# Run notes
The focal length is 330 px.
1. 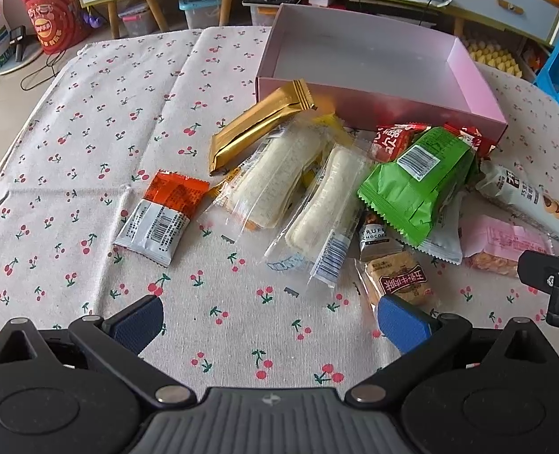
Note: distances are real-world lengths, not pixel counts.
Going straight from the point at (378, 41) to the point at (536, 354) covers 44 cm.
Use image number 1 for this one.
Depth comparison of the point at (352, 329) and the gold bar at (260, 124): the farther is the gold bar at (260, 124).
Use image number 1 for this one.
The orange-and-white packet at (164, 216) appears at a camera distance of 24 cm.
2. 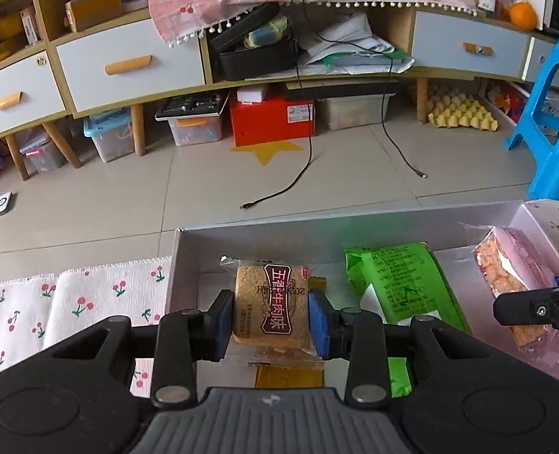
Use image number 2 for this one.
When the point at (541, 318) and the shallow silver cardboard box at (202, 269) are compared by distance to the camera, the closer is the point at (541, 318).
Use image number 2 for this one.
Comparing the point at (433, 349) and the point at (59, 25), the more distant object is the point at (59, 25).
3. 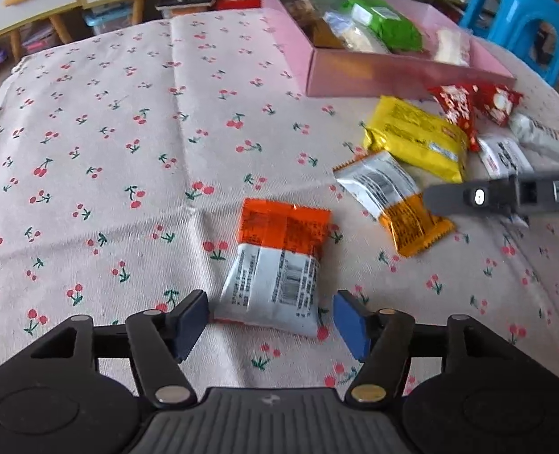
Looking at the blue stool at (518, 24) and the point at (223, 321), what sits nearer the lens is the point at (223, 321).
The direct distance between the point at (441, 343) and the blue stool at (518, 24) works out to 113 cm.
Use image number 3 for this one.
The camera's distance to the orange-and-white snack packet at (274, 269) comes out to 16 cm.
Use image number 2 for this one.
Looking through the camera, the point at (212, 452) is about 4 cm away.
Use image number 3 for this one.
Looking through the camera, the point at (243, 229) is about 17 cm away.
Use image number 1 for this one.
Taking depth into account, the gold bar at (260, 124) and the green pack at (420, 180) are 12 cm apart.
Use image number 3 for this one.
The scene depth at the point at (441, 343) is 9 cm.
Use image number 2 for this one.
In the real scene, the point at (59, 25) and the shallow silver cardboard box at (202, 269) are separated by 84 cm, point to point.
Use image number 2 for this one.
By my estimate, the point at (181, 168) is 84 cm from the camera.
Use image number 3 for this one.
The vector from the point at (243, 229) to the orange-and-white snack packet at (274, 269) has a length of 3 cm.
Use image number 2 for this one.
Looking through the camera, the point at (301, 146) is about 88 cm away.
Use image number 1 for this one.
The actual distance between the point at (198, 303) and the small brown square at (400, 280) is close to 13 cm.
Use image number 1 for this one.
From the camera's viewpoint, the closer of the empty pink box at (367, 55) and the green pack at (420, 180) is the green pack.
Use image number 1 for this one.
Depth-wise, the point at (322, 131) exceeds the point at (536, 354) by 18 cm.
